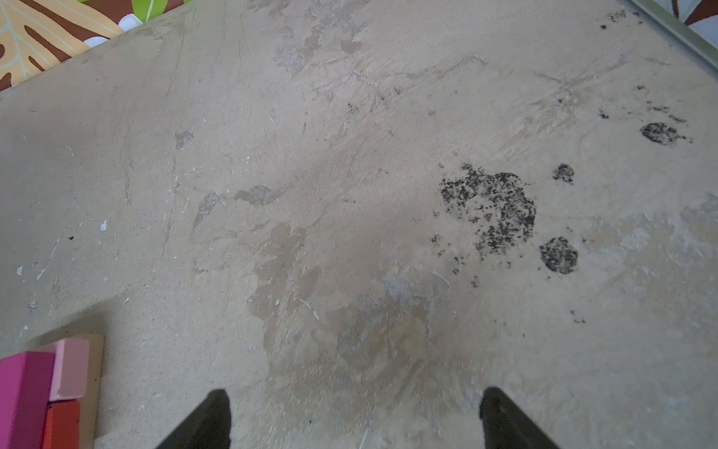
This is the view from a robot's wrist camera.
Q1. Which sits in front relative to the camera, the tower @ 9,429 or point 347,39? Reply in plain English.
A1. I'd say the tower @ 9,429.

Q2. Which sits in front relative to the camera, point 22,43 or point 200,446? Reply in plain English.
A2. I'd say point 200,446.

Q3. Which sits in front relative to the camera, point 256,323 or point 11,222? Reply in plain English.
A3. I'd say point 256,323.

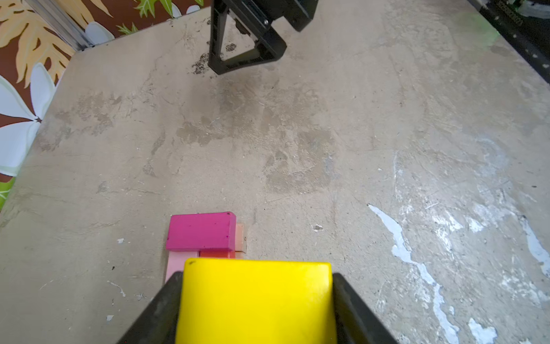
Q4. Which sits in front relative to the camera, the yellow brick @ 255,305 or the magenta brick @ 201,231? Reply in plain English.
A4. I'd say the yellow brick.

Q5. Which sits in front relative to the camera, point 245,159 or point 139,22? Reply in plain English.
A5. I'd say point 245,159.

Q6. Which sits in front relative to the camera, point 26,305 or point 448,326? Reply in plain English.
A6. I'd say point 448,326.

